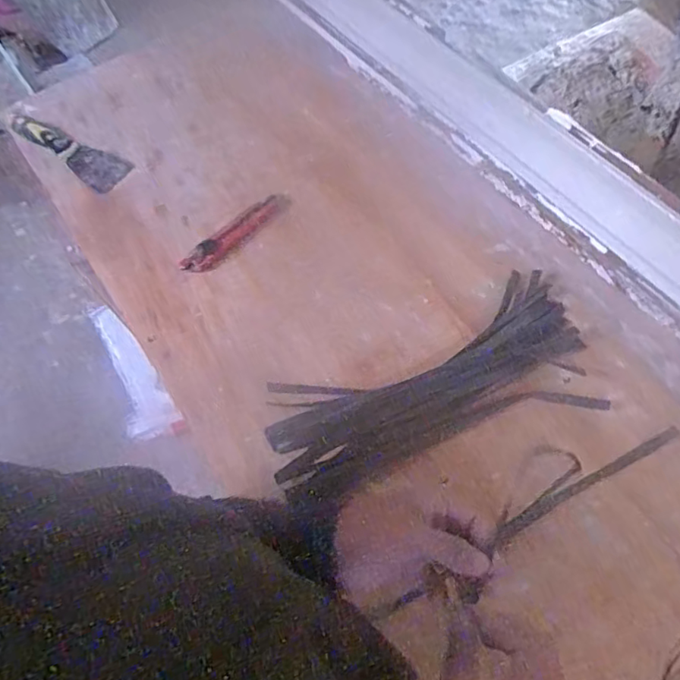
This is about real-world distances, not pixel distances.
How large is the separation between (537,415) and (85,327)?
4.954 feet

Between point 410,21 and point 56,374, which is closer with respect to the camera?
point 410,21

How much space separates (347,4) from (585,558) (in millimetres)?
811

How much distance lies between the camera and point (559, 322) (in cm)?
59.3

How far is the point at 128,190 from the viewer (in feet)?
2.594

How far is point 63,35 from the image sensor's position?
238.2 centimetres

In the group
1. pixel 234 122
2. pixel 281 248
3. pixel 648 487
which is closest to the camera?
pixel 648 487

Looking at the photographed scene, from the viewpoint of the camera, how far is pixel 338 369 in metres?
0.612

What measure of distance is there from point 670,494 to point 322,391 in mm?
347

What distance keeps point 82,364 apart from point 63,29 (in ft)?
4.812

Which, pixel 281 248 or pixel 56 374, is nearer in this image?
pixel 281 248

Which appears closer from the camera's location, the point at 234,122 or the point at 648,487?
the point at 648,487

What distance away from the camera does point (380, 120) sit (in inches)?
31.13

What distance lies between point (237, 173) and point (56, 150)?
26.5 cm

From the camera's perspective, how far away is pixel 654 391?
55.1cm

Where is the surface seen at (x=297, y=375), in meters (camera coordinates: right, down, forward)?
(-0.044, 0.037, 0.619)

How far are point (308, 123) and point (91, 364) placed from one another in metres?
1.191

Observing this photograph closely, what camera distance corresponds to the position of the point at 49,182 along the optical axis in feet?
2.665

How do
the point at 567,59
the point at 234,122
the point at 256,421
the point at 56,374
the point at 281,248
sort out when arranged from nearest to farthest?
the point at 256,421 < the point at 281,248 < the point at 234,122 < the point at 56,374 < the point at 567,59

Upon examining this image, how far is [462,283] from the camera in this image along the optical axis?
0.646m

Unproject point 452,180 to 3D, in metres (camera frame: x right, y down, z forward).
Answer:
(0.146, -0.205, 0.732)

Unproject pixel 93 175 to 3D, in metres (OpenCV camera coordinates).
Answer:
(-0.327, -0.221, 0.808)

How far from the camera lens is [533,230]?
679 millimetres
